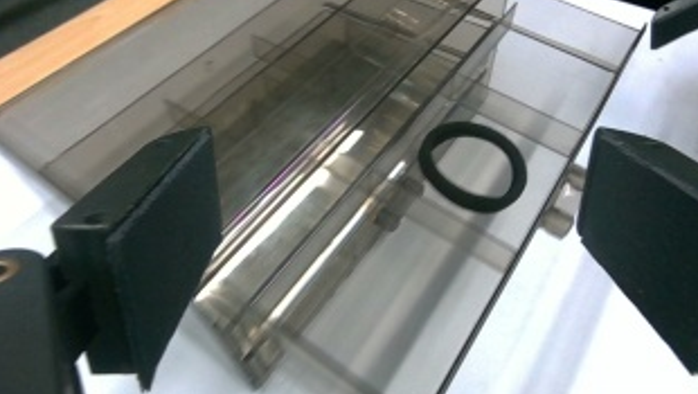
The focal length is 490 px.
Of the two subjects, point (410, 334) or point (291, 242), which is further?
point (410, 334)

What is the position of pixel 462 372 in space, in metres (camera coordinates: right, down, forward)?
(0.055, 0.084, 0.235)

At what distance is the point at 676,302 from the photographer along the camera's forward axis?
0.08m

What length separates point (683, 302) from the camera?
0.08 m

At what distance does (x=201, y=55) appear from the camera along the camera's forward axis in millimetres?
277

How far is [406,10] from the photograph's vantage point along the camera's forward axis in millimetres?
305

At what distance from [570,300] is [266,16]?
0.24m

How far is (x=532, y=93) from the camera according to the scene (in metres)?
0.34

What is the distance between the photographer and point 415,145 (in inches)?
10.13

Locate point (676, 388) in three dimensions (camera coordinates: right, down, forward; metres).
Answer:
(0.153, 0.089, 0.225)

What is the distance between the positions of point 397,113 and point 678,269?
155 mm

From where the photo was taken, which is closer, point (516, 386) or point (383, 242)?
point (516, 386)

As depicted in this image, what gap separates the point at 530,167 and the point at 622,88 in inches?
4.30

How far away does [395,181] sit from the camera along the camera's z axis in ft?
0.84

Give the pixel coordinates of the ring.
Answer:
(473, 165)

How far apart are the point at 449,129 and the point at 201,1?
15.9 cm

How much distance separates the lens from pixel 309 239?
20.8 centimetres

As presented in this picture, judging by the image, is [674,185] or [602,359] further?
[602,359]
